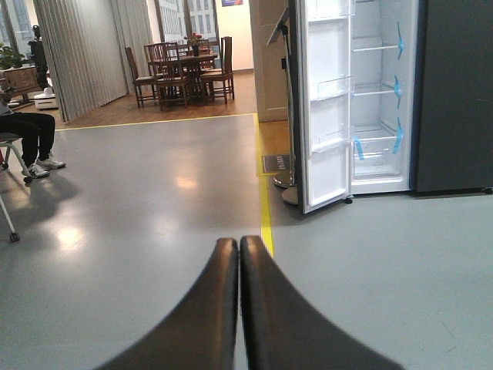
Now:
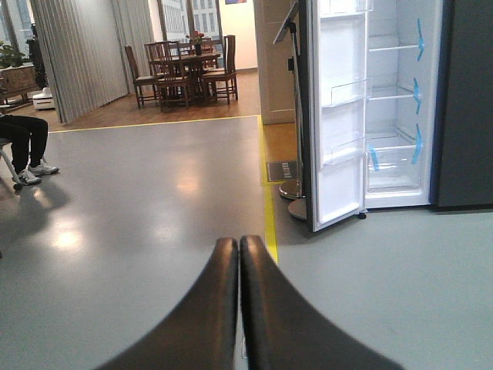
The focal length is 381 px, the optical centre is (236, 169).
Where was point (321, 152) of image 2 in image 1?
[310, 141]
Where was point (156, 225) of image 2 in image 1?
[160, 211]
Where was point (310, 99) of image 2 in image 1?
[300, 94]
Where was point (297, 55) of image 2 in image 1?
[289, 55]
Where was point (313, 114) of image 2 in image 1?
[302, 107]
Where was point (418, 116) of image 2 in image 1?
[399, 110]
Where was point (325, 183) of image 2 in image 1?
[314, 170]
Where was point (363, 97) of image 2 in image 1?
[348, 92]
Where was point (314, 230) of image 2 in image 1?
[305, 212]
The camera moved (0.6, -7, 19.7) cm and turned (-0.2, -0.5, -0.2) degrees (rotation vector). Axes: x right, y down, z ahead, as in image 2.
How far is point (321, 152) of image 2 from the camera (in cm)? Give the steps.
Same point in image 1: (310, 141)
Lens distortion: small
Corrected for the turn = (310, 141) rotated by (0.2, 0.5, 0.2) degrees = (314, 140)
Disparity in y = 140 − 152 = -12 px
Pixels from centre = 140 − 169 = -29 px
Depth = (focal length × move down − pixels from centre × move ahead) / disparity = (381 × (-7) − (-29) × 19.7) / (-12) = (-2667 − (-571.3)) / (-12) = -2095.7 / (-12) = 174.6 cm
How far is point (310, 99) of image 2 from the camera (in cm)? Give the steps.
Same point in image 1: (300, 94)
Lens distortion: small
Corrected for the turn = (300, 94) rotated by (0.2, 0.5, 0.2) degrees = (304, 93)
Disparity in x = 304 − 310 = -6 px, too small to triangulate
Depth ≈ 165.7 cm
